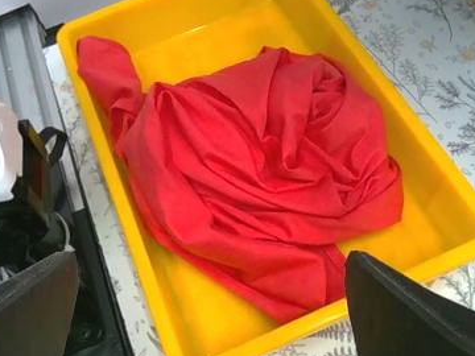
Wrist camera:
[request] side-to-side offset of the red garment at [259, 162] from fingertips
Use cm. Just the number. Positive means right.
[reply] 3.5
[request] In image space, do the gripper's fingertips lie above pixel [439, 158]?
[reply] no
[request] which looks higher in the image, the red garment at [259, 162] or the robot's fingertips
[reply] the red garment at [259, 162]
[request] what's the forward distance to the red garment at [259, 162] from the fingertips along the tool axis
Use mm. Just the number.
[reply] 200
